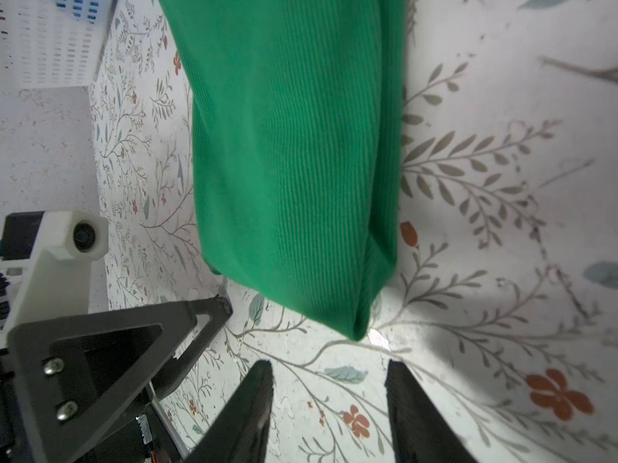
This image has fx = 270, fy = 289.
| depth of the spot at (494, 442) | 0.090 metres |
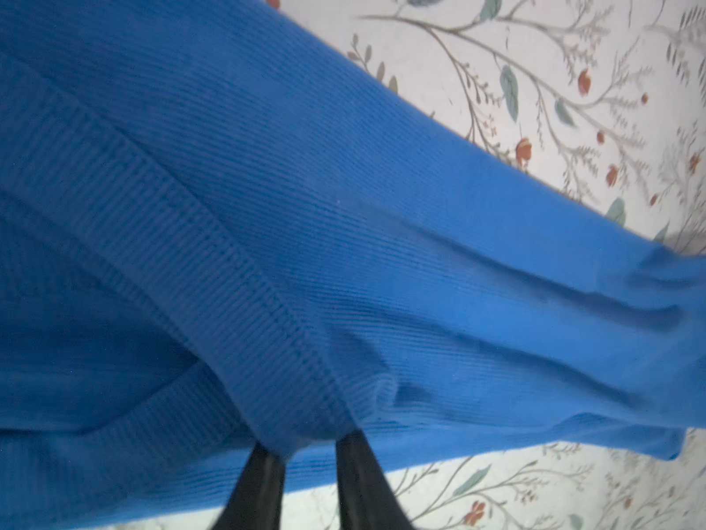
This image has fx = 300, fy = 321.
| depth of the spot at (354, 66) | 0.102 metres |
